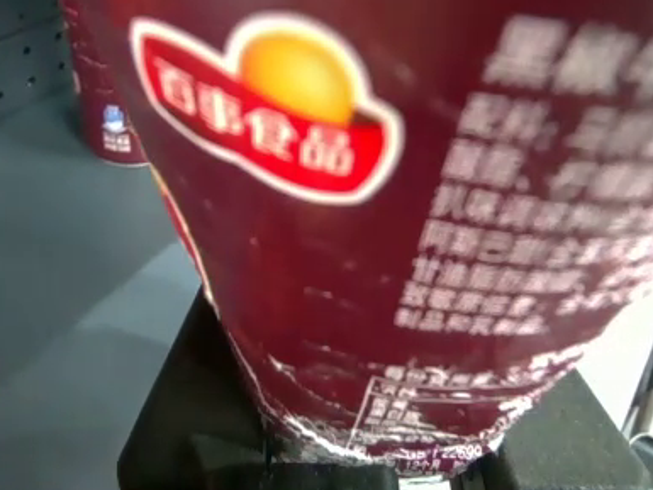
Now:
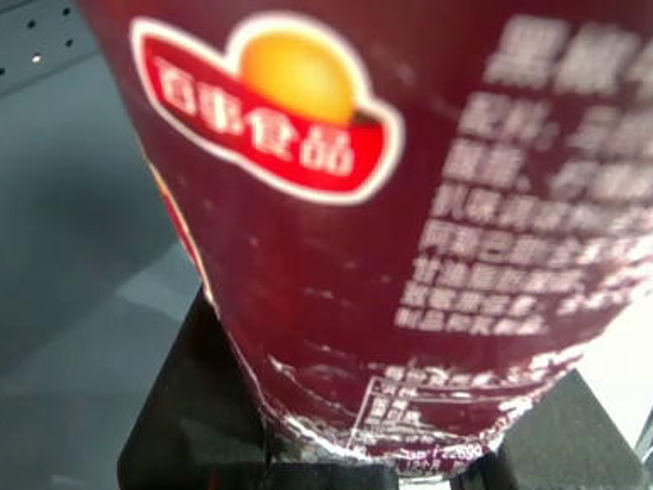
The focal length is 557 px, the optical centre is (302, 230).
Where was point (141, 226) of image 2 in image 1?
[109, 254]
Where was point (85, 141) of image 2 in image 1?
[51, 175]
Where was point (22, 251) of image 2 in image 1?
out of view
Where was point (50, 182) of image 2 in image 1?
[17, 217]
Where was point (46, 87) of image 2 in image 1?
[12, 124]
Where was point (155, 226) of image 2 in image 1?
[122, 254]
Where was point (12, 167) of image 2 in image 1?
out of view
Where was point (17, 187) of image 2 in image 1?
out of view
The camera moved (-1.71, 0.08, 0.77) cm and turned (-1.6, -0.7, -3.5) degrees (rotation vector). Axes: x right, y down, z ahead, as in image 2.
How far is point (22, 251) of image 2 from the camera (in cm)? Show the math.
Match in image 1: out of view, so can't triangulate
Depth ≈ 28.0 cm
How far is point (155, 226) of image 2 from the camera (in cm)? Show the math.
Match in image 1: (122, 254)
Lens distortion: small
With the camera's turn undone = (122, 254) rotated by (1.6, 0.7, 3.5) degrees = (129, 228)
Shift in x = 129 − 155 = -26 px
Pixels from centre = 129 − 302 = -173 px
Depth = (focal length × move right − pixels from centre × move ahead) ÷ shift = (557 × (-1.71) − (-173) × 0.77) ÷ (-26) = (-952.47 − (-133.21)) ÷ (-26) = -819.26 ÷ (-26) = 31.5 cm
